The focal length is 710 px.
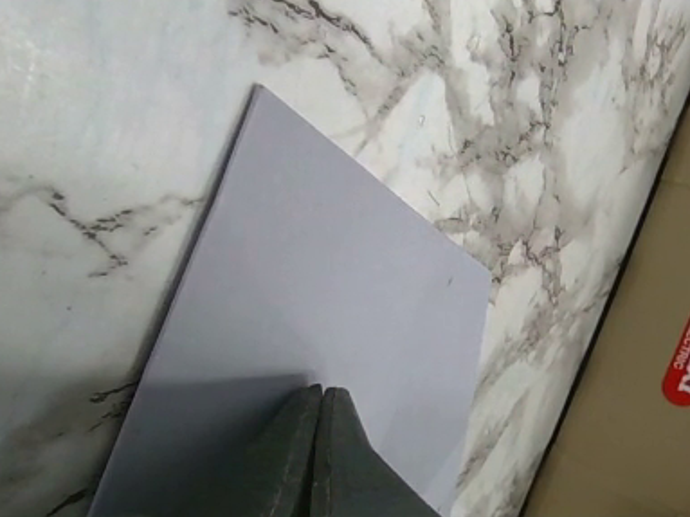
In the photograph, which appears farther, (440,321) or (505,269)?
(505,269)

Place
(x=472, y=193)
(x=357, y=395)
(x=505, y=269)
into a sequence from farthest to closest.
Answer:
1. (x=505, y=269)
2. (x=472, y=193)
3. (x=357, y=395)

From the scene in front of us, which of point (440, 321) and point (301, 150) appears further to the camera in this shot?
point (440, 321)

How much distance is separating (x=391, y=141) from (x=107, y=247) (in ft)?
0.233

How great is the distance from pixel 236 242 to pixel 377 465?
0.041 m

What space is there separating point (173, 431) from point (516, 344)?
0.215 m

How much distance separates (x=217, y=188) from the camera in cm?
10.4

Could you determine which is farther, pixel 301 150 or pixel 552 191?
pixel 552 191

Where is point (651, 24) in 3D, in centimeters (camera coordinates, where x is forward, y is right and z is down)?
(30.8, 13.2, -10.0)

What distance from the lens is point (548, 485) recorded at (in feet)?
1.631

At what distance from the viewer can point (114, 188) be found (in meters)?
0.088

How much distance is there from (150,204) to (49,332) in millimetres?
21

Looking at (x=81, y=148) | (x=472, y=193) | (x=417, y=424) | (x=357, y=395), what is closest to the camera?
(x=81, y=148)

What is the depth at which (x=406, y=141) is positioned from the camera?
150 millimetres

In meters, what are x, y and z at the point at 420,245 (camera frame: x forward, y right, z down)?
(0.174, 0.019, -0.003)

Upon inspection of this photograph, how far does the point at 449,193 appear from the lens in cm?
18.1

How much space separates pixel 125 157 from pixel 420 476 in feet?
0.614

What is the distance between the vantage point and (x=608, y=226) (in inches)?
15.33

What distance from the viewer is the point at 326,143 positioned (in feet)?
0.408

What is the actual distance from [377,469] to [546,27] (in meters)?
0.147

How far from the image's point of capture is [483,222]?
0.210m

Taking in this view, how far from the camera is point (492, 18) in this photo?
0.548 ft

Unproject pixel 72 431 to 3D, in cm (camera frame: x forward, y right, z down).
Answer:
(9.5, -3.7, 2.4)
